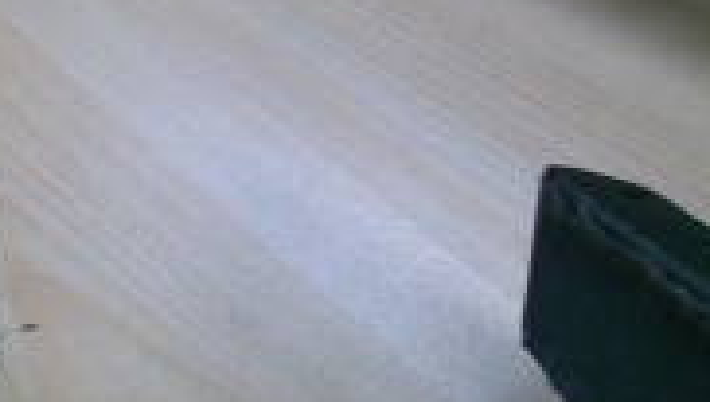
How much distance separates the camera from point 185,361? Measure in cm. About 14 centimetres
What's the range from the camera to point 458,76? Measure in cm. About 16 centimetres
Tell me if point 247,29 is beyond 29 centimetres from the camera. No
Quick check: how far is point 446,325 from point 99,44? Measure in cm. About 10 centimetres
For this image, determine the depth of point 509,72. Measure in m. About 0.16 metres
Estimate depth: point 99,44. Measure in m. About 0.18 metres
